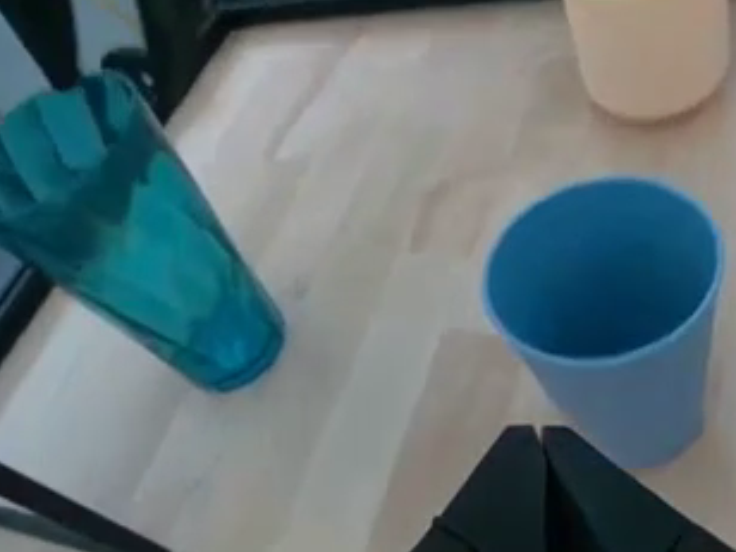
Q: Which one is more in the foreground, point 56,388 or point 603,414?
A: Checking point 56,388 against point 603,414, the one with less depth is point 603,414.
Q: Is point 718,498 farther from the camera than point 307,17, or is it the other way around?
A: Of point 718,498 and point 307,17, the one farther from the camera is point 307,17.
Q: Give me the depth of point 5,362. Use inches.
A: The range from the camera to point 5,362 is 20.9 inches.
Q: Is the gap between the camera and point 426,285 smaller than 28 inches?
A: yes
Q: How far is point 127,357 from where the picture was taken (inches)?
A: Looking through the camera, point 127,357 is about 19.2 inches away.
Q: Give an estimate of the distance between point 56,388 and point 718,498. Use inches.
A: The Euclidean distance from point 56,388 to point 718,498 measures 15.3 inches.
